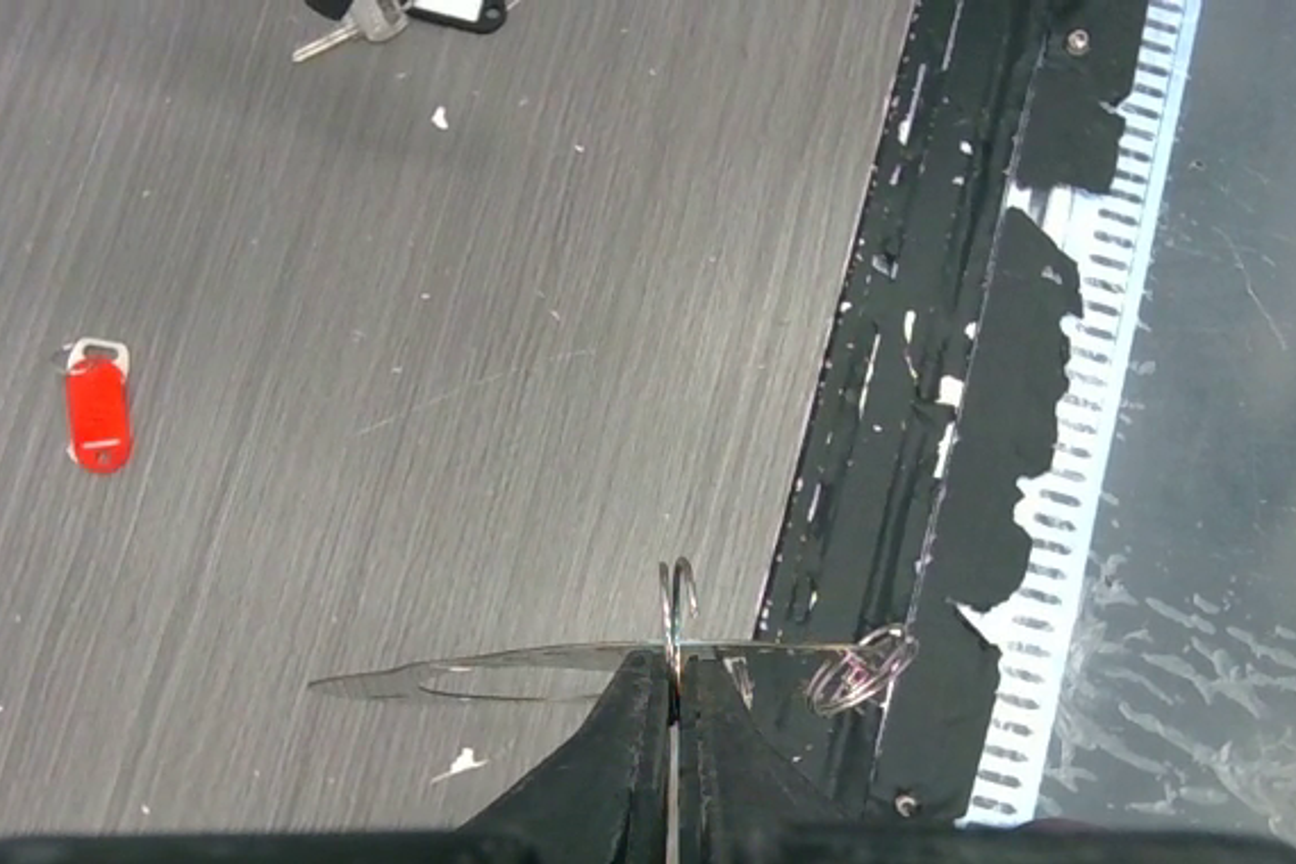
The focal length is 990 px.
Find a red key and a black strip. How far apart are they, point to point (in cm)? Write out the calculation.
Red key: at (98, 358), depth: about 41.3 cm
Black strip: at (935, 237), depth: about 43.3 cm
Offset across the image: about 36.3 cm
Depth offset = 43.3 - 41.3 = 2.0 cm
Distance = sqrt(offset across the image^2 + depth offset^2) = sqrt(36.3^2 + 2.0^2) = 36.4 cm
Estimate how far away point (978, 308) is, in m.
0.428
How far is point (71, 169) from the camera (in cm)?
42.4
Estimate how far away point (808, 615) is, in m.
0.408
